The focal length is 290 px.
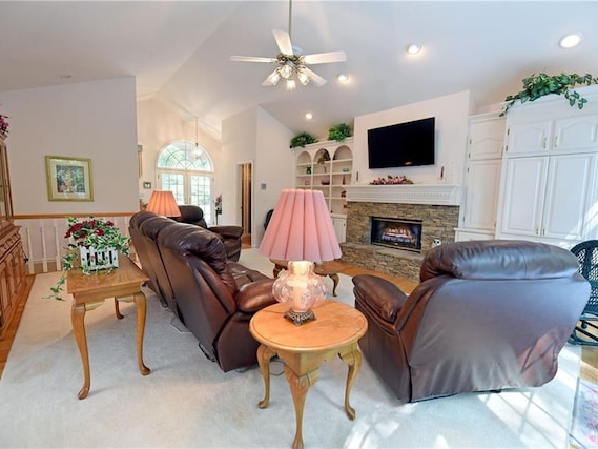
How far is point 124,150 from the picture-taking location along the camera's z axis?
16.9ft

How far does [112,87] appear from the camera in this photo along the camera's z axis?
500 cm

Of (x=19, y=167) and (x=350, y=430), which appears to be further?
(x=19, y=167)

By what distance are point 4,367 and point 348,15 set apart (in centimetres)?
469

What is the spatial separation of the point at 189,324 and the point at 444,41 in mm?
4146

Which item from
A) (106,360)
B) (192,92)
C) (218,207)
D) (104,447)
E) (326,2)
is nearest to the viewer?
(104,447)

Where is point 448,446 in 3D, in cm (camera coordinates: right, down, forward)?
(77, 115, 148)

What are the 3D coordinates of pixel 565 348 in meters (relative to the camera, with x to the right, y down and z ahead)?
(2.31, 1.07, 2.45)

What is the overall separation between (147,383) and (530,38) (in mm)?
4822

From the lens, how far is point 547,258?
143 cm

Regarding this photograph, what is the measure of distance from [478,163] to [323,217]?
11.8ft

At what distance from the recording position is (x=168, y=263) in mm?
2131

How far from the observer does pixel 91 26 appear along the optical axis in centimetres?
321

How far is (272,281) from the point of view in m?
2.09

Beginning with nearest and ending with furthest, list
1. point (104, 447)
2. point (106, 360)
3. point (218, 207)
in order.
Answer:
point (104, 447) < point (106, 360) < point (218, 207)

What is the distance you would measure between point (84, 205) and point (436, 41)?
5.81m

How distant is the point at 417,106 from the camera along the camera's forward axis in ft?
15.0

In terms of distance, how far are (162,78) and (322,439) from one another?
6.90 metres

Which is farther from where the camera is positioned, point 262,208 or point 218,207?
point 218,207

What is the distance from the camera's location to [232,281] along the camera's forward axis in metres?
1.94

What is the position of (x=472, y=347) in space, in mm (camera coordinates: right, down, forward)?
(951, 674, 1565)

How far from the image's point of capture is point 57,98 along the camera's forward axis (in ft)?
15.2

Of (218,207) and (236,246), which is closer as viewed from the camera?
(236,246)
